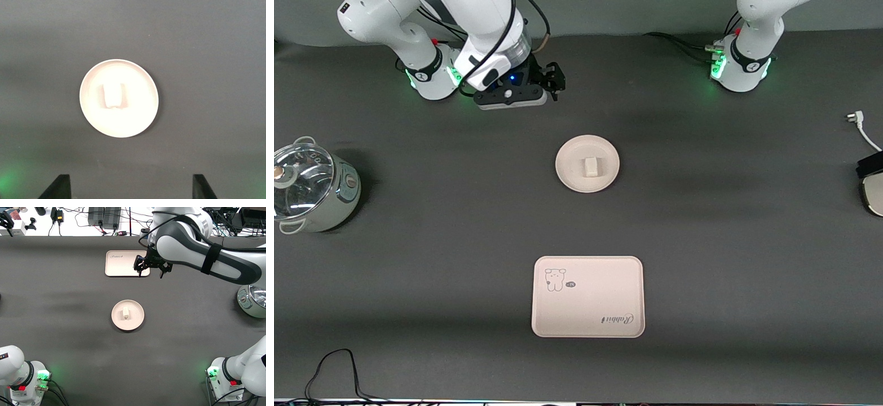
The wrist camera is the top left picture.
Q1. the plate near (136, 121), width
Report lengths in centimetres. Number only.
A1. 19.7

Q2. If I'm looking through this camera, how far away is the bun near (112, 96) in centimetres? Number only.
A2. 49.1

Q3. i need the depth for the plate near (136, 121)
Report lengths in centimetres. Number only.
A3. 52.5

